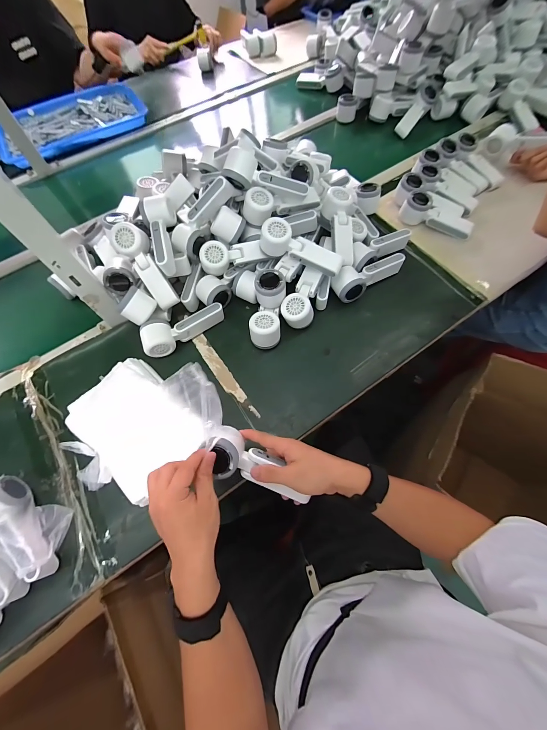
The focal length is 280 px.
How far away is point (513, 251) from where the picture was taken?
64.7 centimetres

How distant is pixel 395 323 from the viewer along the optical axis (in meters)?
0.59

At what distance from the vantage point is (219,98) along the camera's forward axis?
1.04 metres

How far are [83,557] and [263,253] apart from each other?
60.4 cm

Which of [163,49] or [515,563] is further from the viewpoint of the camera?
[163,49]

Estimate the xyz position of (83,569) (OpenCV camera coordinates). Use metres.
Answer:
(-0.284, 0.305, 0.424)

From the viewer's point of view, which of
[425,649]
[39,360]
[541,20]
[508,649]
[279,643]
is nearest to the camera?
[508,649]

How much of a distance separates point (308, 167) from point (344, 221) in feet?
0.51

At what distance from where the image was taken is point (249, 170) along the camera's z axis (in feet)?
1.76

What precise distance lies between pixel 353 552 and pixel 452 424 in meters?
0.36

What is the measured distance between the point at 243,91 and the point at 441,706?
1530mm

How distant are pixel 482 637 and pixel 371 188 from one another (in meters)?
0.78

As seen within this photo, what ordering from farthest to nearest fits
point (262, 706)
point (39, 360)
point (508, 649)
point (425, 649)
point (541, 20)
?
point (541, 20) → point (39, 360) → point (262, 706) → point (425, 649) → point (508, 649)

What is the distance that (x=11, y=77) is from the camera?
1.05m

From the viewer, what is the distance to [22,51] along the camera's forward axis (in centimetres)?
101.7

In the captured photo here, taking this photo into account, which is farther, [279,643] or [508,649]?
[279,643]

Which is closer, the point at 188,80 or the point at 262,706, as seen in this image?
the point at 262,706

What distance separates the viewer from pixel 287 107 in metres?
1.10

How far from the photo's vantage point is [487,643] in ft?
0.77

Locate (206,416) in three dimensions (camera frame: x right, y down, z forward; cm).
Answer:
(-9.4, 7.2, 39.8)

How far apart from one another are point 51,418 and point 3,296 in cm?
192.1

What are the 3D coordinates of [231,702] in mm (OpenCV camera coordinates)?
(-44, 356, 300)

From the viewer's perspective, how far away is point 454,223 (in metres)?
0.67
